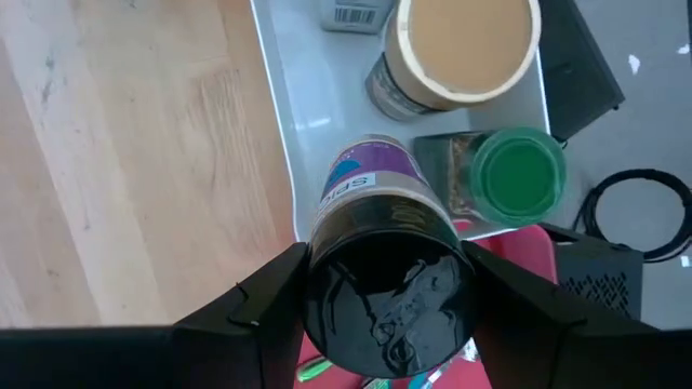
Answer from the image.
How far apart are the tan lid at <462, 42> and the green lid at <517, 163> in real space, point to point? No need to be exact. I get 6 centimetres.
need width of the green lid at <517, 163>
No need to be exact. Roughly 4 centimetres.
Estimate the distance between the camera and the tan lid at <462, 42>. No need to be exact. Close to 14 centimetres.
